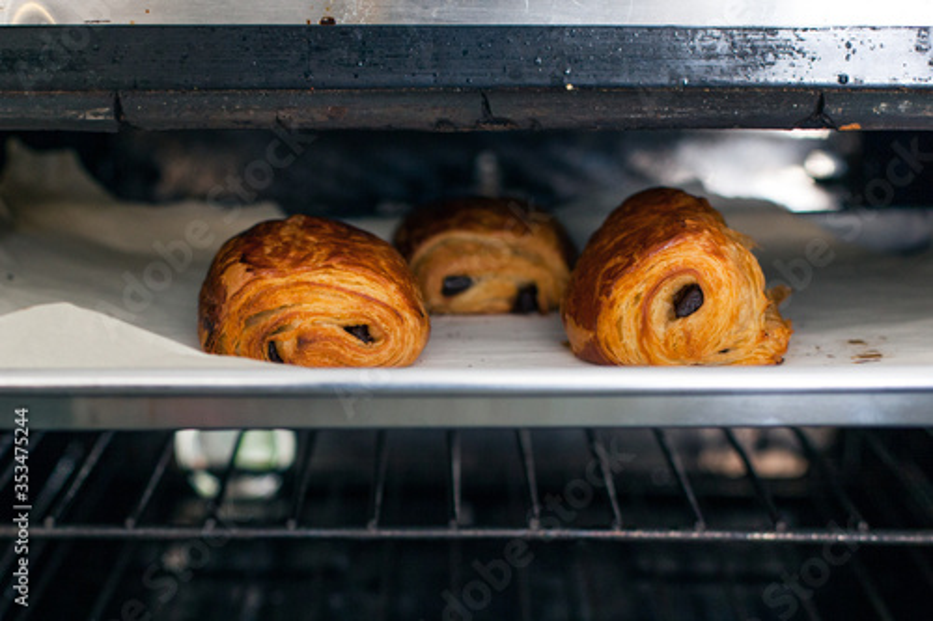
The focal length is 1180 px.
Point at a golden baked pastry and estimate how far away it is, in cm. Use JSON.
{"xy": [312, 297], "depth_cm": 44.0}
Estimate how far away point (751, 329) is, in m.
0.449
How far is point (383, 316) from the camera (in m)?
0.447
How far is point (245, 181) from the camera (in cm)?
55.9
